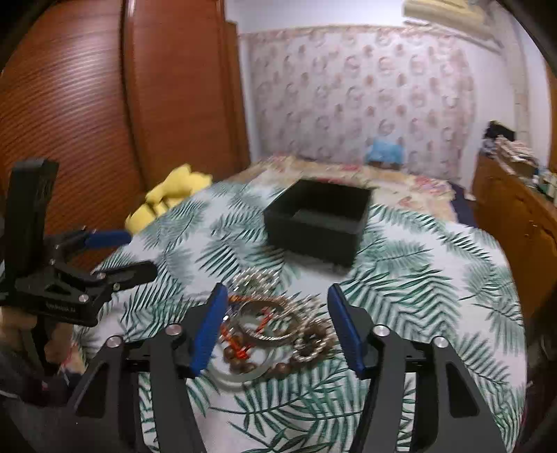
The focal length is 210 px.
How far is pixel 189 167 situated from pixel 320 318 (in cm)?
114.3

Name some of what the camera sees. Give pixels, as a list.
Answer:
- wooden wardrobe [104, 122]
- silver bangle [268, 321]

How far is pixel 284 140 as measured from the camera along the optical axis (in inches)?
86.43

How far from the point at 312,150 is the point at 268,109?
0.667 m

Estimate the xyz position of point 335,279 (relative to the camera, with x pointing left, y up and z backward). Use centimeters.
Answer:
(-7.0, -5.3, -24.9)

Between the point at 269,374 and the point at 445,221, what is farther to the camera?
the point at 445,221

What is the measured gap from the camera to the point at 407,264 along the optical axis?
24.8cm

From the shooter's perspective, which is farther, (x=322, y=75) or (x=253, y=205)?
(x=322, y=75)

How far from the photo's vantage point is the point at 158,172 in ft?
3.021

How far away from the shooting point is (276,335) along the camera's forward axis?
19.5 centimetres

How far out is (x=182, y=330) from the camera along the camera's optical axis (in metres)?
0.072

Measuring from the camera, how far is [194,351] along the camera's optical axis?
2.60 inches

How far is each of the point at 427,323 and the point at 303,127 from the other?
220.8 cm

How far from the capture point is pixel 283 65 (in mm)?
1692

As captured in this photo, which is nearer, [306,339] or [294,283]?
[306,339]

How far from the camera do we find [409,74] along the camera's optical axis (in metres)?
1.236

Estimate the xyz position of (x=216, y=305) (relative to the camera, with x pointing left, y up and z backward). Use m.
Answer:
(0.030, -0.034, -0.097)

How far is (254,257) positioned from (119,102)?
3.224ft
